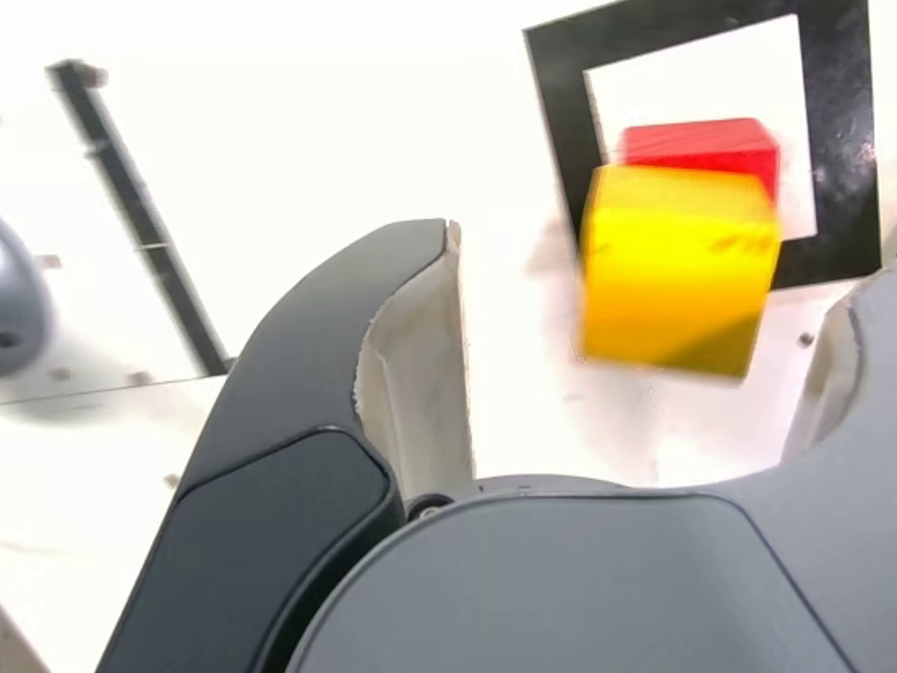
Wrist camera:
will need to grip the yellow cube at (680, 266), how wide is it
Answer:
Probably around 1.6 inches.
